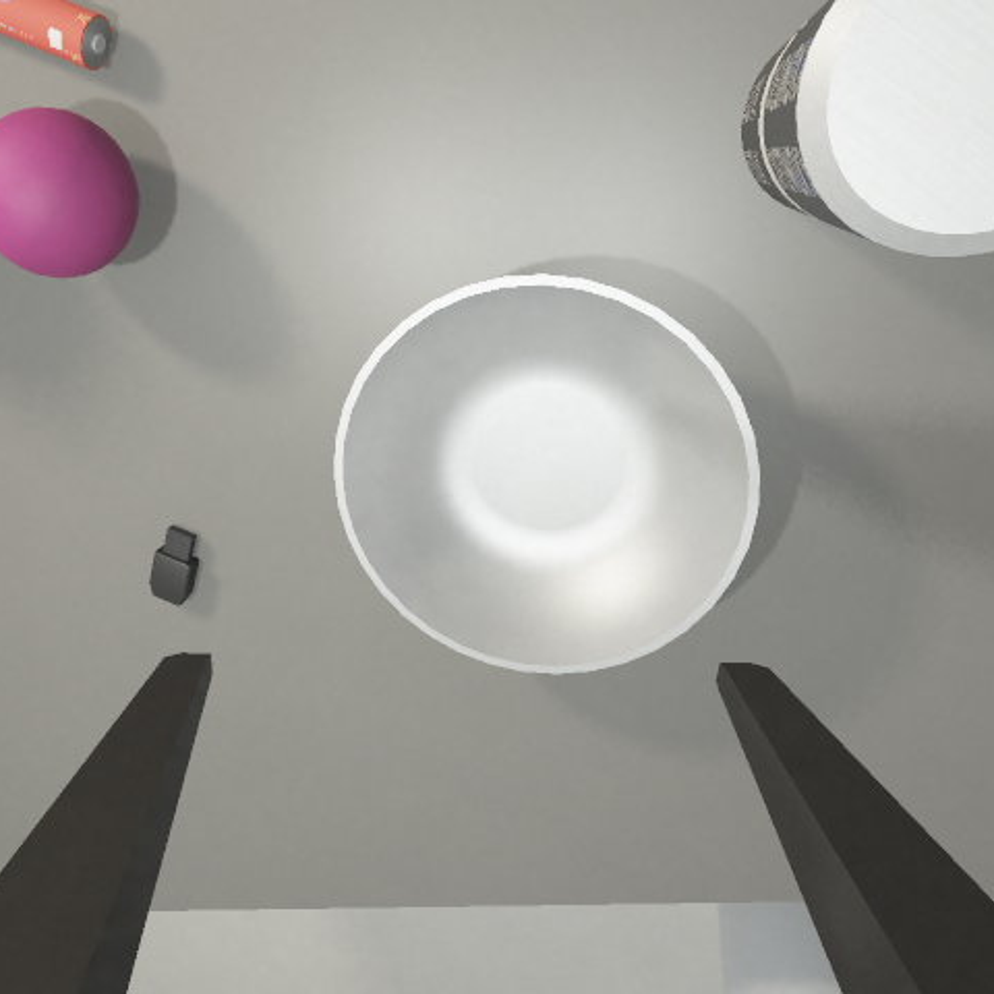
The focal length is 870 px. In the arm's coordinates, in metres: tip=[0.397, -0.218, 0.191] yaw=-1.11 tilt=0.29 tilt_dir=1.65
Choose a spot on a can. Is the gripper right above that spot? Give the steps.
Can: pixel (910, 123)
Going straight down, the gripper lands at: (573, 394)
Gap right in the image: about 0.058 m
Gap up in the image: about 0.082 m
Image right, in the arm's axes = (cos(yaw), sin(yaw)) = (cos(-1.11), sin(-1.11)) = (0.445, -0.896)
Image up, in the arm's axes = (-sin(yaw), cos(yaw)) = (0.896, 0.445)
Move = gap right * image right + gap up * image up = 0.058 * (0.445, -0.896) + 0.082 * (0.896, 0.445) = (0.099, -0.015) m
New position = tip + move = (0.397, -0.218) + (0.099, -0.015) = (0.496, -0.233) m
Length of the move = sqrt(0.099^2 + (-0.015)^2) = 0.100 m
Lined up (within 0.02 m)? 0.100 >= 0.02, so no
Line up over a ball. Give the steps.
Ball: pixel (52, 191)
Going straight down, the gripper lands at: (573, 394)
Gap right in the image: about -0.167 m
Gap up in the image: about 0.065 m
Image right, in the arm's axes = (cos(yaw), sin(yaw)) = (cos(-1.11), sin(-1.11)) = (0.445, -0.896)
Image up, in the arm's axes = (-sin(yaw), cos(yaw)) = (0.896, 0.445)
Move = gap right * image right + gap up * image up = -0.167 * (0.445, -0.896) + 0.065 * (0.896, 0.445) = (-0.016, 0.179) m
New position = tip + move = (0.397, -0.218) + (-0.016, 0.179) = (0.381, -0.039) m
Length of the move = sqrt((-0.016)^2 + 0.179^2) = 0.180 m
Lined up already (within 0.02 m)? 0.180 >= 0.02, so no
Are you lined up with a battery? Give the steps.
Battery: pixel (42, 25)
Going straight down, the gripper lands at: (573, 394)
Gap right in the image: about -0.188 m
Gap up in the image: about 0.117 m
Image right, in the arm's axes = (cos(yaw), sin(yaw)) = (cos(-1.11), sin(-1.11)) = (0.445, -0.896)
Image up, in the arm's axes = (-sin(yaw), cos(yaw)) = (0.896, 0.445)
Move = gap right * image right + gap up * image up = -0.188 * (0.445, -0.896) + 0.117 * (0.896, 0.445) = (0.021, 0.221) m
New position = tip + move = (0.397, -0.218) + (0.021, 0.221) = (0.418, 0.003) m
Length of the move = sqrt(0.021^2 + 0.221^2) = 0.222 m
Lined up (within 0.02 m)? 0.222 >= 0.02, so no
